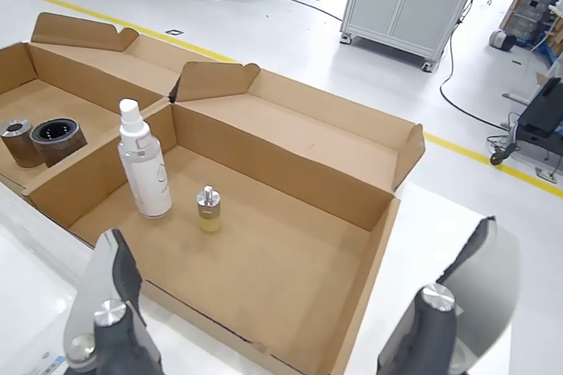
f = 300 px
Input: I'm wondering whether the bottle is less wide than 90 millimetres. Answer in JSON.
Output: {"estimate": true}
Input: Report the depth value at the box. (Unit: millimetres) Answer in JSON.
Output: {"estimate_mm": 277}
